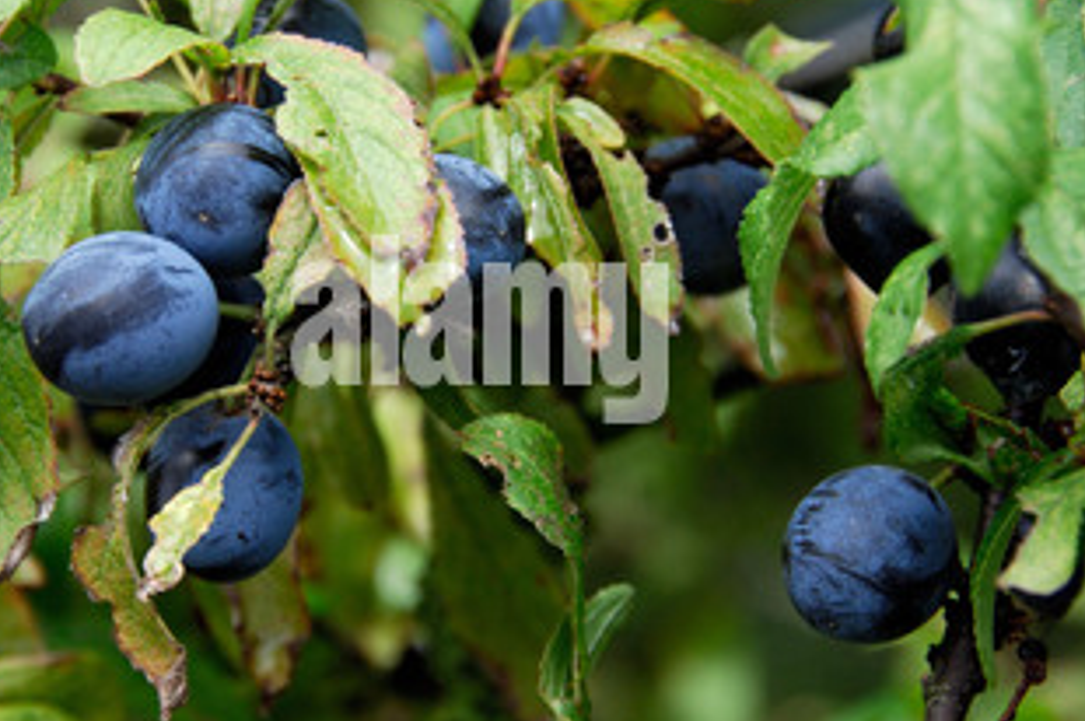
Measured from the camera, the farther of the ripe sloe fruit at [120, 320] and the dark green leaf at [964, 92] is the ripe sloe fruit.
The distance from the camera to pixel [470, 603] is 25.8 cm.
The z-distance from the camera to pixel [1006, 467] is 18.9 cm.
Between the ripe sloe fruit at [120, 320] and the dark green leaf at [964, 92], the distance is 6.9 cm.
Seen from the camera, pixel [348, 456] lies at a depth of 25.7 cm.
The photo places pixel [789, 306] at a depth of 26.7 cm.
